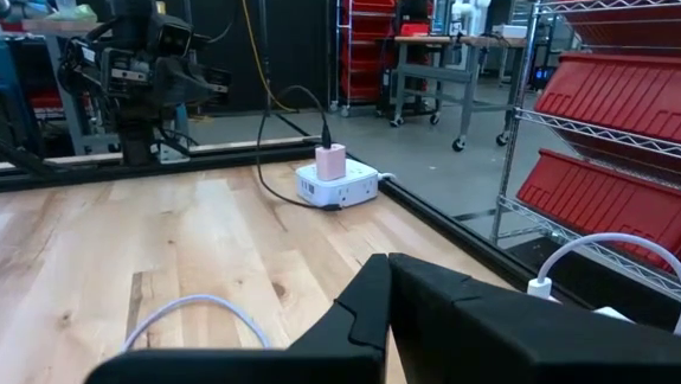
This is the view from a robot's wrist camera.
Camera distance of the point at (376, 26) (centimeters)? Depth: 454.6 cm.
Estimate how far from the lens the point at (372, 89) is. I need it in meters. Somewhere near 4.839 m.
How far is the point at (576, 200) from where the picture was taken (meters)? Depth: 1.252 m.
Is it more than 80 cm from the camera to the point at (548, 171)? Yes.
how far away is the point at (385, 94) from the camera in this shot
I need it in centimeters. Looks like 480.0 cm.
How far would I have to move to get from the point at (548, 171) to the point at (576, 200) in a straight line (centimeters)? roughly 15.6 cm
